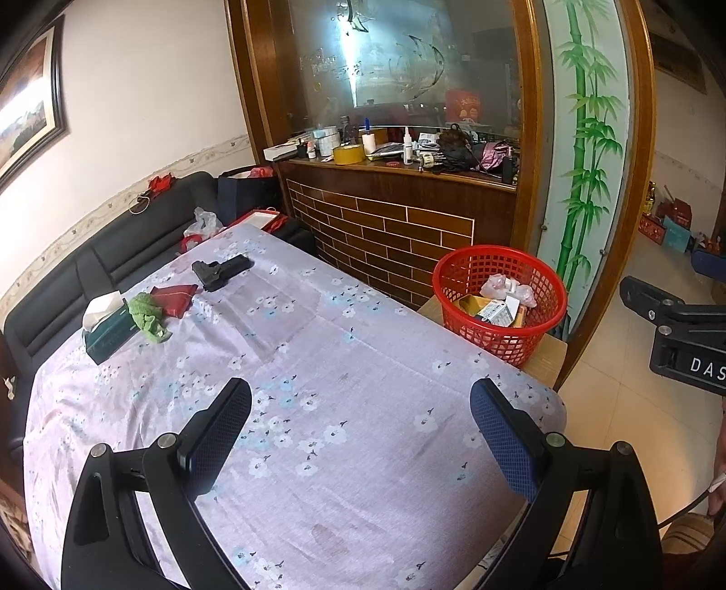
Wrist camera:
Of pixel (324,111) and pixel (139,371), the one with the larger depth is pixel (324,111).
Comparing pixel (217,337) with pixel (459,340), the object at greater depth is pixel (217,337).
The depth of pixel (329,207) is 1025 mm.
